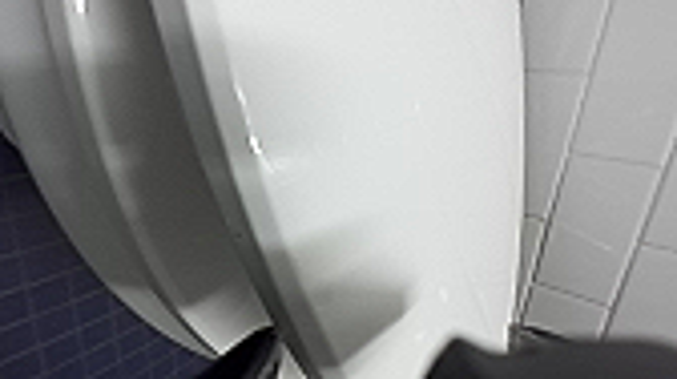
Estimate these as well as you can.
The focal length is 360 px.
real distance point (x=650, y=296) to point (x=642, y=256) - 4 cm
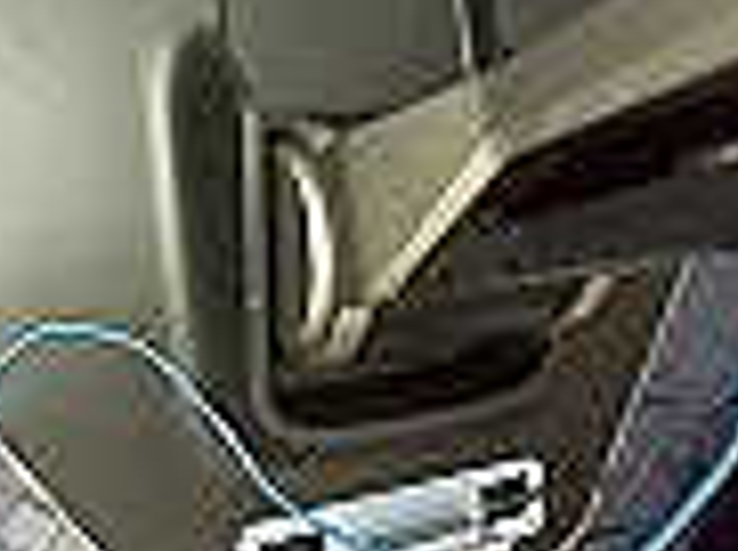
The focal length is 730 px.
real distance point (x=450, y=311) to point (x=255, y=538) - 17 cm
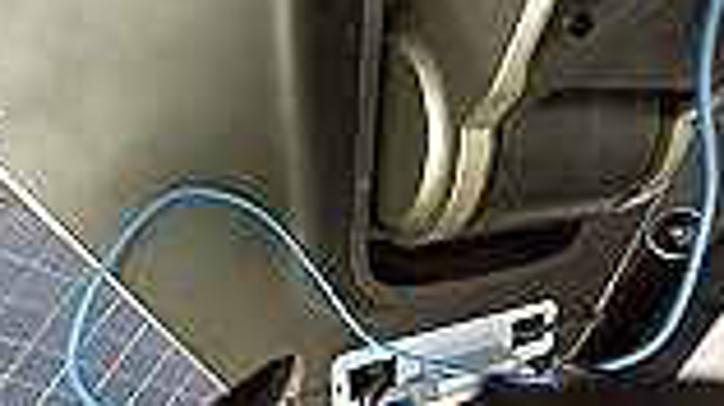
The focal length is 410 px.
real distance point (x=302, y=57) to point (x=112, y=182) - 12 cm
